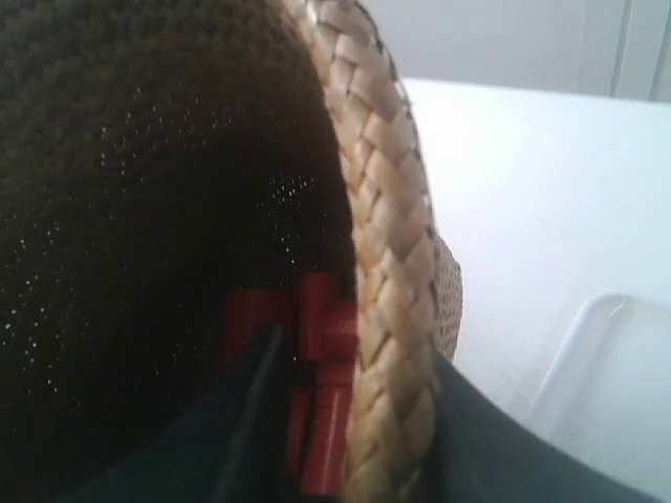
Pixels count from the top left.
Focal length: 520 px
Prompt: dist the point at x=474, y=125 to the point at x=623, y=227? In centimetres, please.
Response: Somewhere around 19.4 centimetres.

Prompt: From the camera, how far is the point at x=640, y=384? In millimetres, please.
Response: 341 millimetres.

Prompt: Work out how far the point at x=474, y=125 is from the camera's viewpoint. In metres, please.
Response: Roughly 0.561 metres.

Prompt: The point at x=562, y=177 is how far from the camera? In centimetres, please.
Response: The depth is 47.9 centimetres.

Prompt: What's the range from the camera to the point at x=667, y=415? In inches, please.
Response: 12.8 inches or so.

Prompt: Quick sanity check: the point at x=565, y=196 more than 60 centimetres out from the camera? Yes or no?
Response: no

